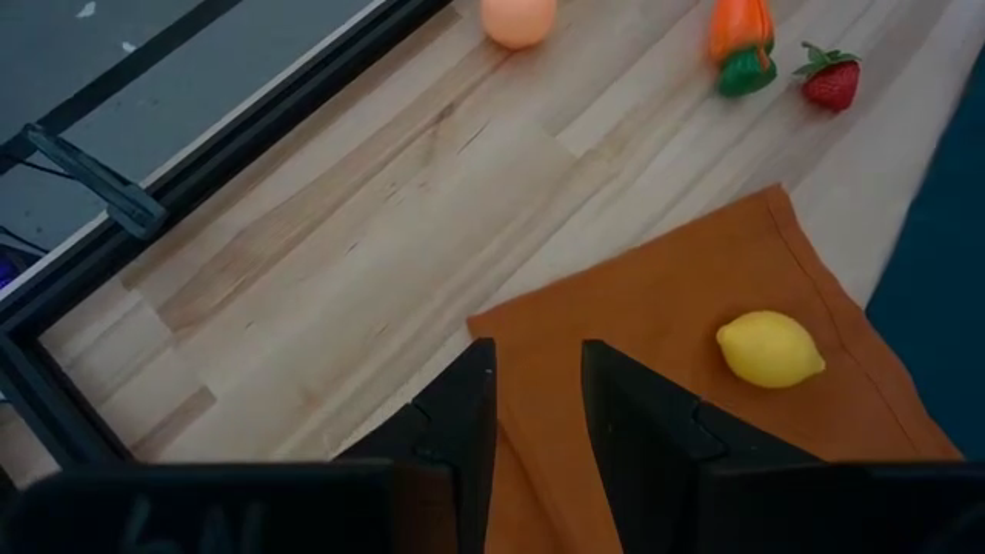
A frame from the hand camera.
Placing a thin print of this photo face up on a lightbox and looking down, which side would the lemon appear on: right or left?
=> right
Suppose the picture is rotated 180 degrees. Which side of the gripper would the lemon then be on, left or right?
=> left
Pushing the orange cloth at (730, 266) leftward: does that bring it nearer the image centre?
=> yes
